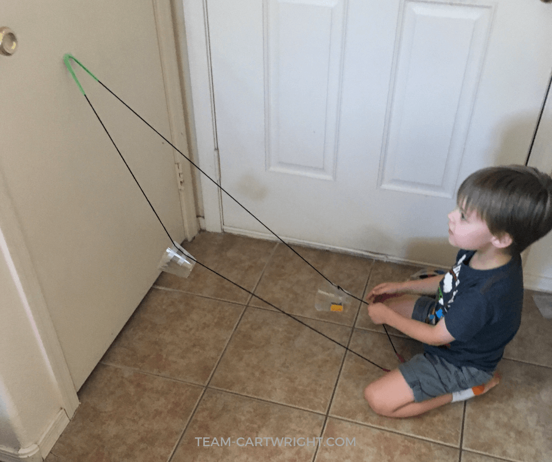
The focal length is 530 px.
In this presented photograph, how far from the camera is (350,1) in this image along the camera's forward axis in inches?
52.7

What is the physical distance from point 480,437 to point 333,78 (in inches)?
38.2

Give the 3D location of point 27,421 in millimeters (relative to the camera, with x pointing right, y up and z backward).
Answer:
(-522, -401, -1122)

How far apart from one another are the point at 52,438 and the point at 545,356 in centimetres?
125

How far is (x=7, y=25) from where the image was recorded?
93cm

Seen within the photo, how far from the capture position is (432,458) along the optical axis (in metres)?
1.19

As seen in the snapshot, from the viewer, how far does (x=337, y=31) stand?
1386 millimetres

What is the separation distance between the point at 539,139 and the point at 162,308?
1129mm

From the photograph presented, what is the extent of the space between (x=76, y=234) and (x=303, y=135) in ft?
2.33

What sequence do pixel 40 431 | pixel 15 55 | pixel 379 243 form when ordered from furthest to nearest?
pixel 379 243, pixel 40 431, pixel 15 55

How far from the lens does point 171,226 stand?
170cm

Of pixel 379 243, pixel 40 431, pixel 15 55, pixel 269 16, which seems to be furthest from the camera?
pixel 379 243

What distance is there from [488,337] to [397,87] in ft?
2.22

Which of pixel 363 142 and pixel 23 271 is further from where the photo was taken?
pixel 363 142

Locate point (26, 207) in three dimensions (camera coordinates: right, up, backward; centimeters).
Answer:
(-48, 4, -103)

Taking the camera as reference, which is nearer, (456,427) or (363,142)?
(456,427)

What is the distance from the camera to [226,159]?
5.54 feet

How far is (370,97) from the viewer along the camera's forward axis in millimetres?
1451

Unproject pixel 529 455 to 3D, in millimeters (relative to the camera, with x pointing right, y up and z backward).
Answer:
(570, -506, -1200)

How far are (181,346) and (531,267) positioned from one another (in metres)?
1.04

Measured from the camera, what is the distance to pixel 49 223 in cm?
111

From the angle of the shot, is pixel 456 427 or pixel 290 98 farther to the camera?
pixel 290 98

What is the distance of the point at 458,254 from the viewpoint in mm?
1274
